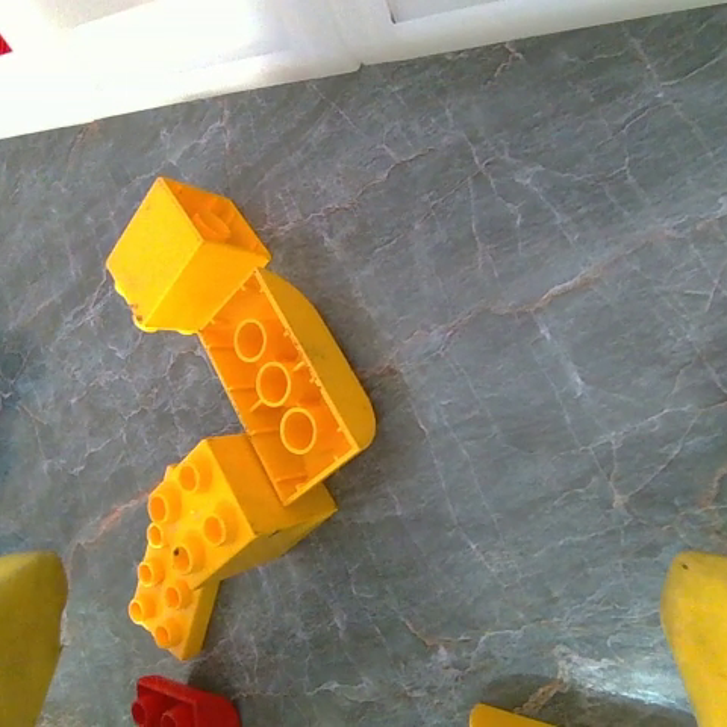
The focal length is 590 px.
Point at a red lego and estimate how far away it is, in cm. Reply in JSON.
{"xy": [167, 703], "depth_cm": 20.6}
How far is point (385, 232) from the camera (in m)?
0.178
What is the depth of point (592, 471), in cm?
14.4
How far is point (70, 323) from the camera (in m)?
0.270
